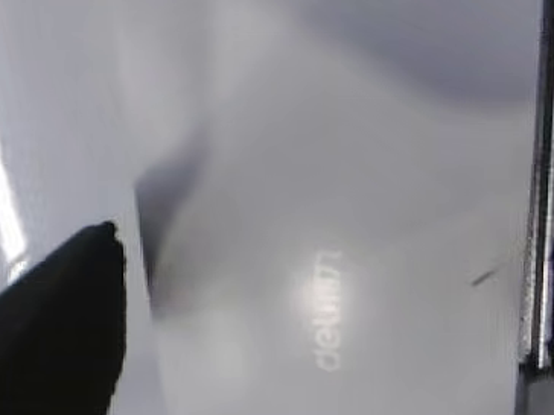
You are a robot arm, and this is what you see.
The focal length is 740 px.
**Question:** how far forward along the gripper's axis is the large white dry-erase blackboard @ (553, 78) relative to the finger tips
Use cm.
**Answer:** 2.1 centimeters.

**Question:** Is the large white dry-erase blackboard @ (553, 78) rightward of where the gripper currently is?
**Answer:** yep

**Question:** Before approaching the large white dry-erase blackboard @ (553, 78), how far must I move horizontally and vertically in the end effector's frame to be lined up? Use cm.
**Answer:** You'd move 3.9 centimeters right and 2.4 centimeters up.

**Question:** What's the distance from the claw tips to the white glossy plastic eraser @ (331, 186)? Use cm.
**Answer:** 1.7 centimeters in a straight line.

